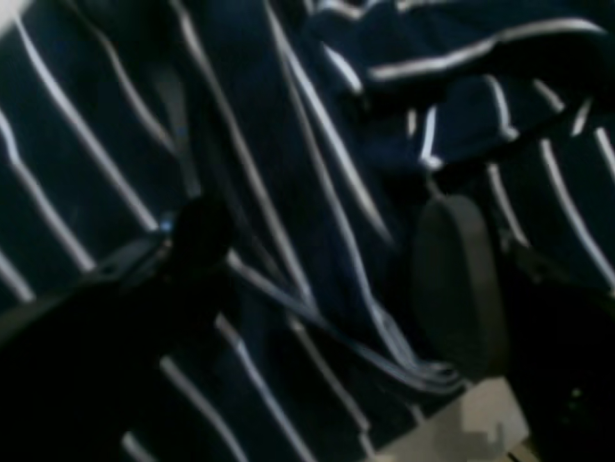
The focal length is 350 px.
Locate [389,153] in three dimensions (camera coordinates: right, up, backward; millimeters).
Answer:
(34, 33, -144)

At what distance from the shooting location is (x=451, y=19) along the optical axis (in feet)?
0.445

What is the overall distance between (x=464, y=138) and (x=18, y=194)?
182 mm

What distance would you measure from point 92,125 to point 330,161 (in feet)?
0.321

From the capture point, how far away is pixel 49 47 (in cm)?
14.5

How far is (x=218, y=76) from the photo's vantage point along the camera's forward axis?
5.82 inches

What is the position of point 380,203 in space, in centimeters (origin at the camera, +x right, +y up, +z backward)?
(3.1, 1.2, -14.4)

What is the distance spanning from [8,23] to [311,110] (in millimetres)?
125

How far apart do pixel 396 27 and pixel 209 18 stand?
77 millimetres

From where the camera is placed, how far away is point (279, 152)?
147mm

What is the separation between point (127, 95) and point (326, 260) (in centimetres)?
10.6

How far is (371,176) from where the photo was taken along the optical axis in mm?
144

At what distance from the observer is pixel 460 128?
0.139 m

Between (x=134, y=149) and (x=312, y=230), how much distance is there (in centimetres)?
8.1

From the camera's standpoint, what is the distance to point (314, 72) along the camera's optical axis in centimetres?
14.4

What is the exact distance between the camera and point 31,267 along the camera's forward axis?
148 mm

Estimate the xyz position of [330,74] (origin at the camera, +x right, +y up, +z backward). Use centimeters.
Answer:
(1.0, 6.4, -14.3)

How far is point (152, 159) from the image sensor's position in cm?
14.9
